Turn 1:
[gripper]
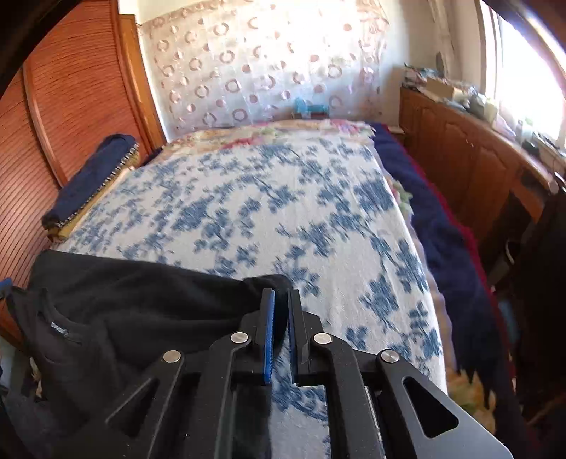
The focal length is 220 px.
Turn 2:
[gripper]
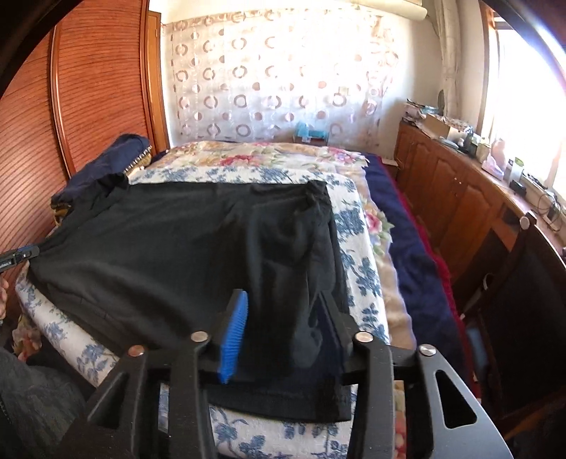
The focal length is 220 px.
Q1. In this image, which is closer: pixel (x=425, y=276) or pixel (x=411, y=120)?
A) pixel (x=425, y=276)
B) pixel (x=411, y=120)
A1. A

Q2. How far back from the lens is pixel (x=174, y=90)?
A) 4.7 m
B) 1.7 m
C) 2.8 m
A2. B

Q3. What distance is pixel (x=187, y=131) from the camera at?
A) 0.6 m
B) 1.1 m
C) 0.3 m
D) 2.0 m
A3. D

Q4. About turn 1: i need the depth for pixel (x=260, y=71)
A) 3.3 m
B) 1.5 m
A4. B

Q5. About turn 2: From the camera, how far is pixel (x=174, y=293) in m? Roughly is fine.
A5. 0.2 m.

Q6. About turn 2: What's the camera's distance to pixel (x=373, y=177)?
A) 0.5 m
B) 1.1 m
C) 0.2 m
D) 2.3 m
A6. B

